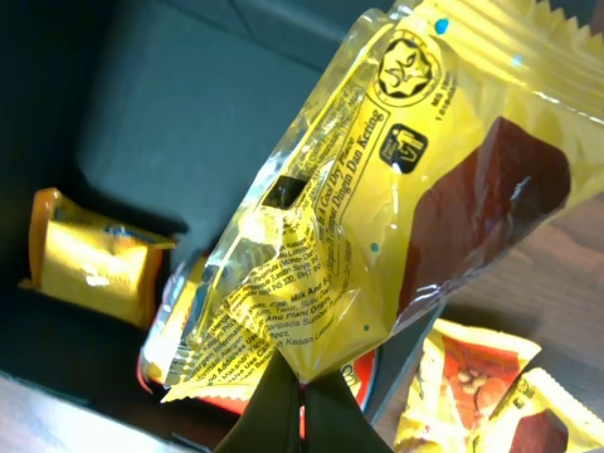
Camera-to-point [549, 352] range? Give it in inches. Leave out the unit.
9.8

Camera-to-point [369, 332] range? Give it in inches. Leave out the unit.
3.1

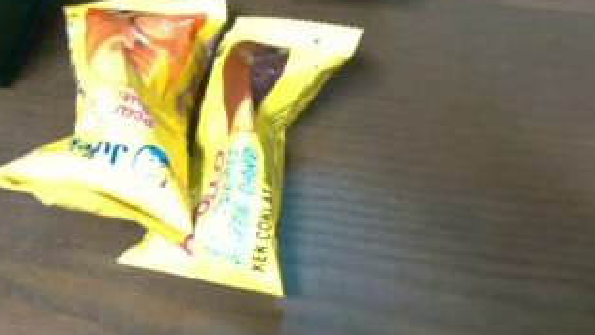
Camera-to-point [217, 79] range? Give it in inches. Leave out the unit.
8.4

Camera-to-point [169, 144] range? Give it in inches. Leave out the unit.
7.7

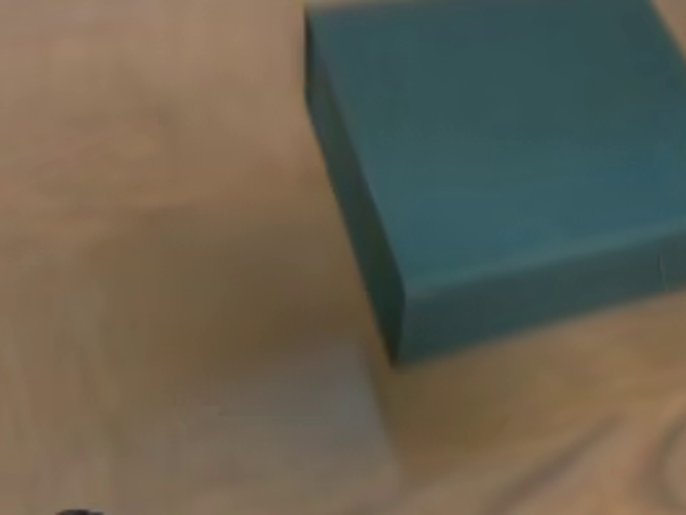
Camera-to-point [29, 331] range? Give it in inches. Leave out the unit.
17.7

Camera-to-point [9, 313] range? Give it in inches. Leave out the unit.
17.9

